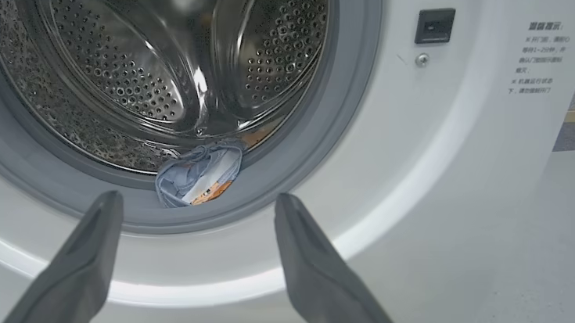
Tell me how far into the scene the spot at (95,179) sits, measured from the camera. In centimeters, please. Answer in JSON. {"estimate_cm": 33.0}
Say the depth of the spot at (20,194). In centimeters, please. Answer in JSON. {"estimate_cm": 29.3}
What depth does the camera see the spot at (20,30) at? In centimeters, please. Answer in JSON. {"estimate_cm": 48.8}
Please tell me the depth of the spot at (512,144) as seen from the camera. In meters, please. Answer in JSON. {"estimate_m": 0.296}
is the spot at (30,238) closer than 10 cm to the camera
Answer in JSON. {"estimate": false}
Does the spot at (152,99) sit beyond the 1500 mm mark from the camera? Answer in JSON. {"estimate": false}
